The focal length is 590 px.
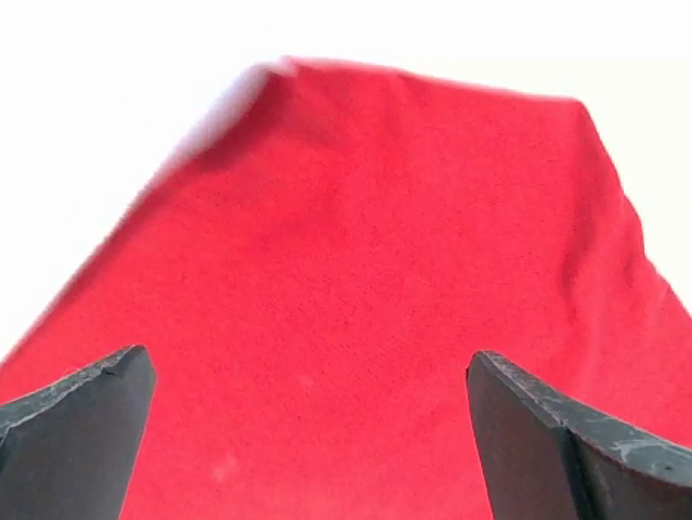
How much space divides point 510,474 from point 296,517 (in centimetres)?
21.7

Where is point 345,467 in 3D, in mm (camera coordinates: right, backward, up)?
(0, -292, -106)

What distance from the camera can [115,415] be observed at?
0.124m

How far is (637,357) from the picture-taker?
0.348 m

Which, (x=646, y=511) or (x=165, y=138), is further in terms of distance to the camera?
(x=165, y=138)

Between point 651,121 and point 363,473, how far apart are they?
0.215 metres

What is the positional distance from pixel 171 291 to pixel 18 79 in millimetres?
80

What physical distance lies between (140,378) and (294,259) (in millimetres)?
85

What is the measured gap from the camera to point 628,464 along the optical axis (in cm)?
7.5

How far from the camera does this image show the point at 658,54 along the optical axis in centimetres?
23.9

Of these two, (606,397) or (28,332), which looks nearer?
(28,332)

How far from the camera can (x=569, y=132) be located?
0.235 meters

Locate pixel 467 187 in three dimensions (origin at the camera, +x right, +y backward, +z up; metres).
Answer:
(0.047, -0.230, 0.028)

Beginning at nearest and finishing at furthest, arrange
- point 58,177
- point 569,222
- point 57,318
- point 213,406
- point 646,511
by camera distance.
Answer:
1. point 646,511
2. point 58,177
3. point 57,318
4. point 213,406
5. point 569,222

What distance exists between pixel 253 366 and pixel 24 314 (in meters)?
0.087

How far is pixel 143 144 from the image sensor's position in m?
0.176

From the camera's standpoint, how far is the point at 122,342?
20.5cm

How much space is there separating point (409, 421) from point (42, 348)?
17.6 centimetres

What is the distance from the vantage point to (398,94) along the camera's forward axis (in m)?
0.198

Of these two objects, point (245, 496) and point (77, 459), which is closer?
point (77, 459)

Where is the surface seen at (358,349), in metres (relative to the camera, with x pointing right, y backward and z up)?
(0.005, -0.254, -0.039)

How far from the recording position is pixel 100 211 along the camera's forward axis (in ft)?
0.592

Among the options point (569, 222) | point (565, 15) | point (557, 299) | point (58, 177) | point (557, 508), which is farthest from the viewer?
point (557, 299)
